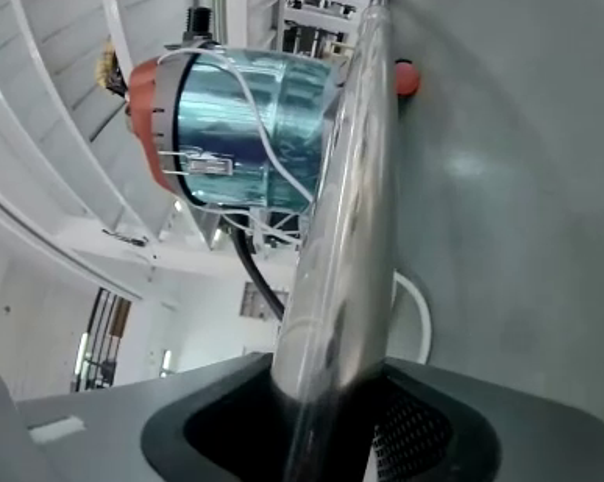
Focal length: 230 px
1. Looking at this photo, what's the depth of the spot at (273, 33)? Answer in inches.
33.9 in
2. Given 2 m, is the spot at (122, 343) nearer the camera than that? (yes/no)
no
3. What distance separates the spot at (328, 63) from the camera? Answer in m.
0.328 m
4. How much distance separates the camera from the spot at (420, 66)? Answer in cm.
23.1 cm
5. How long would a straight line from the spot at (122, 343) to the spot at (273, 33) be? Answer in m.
5.009 m
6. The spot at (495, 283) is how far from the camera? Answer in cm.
11.9 cm
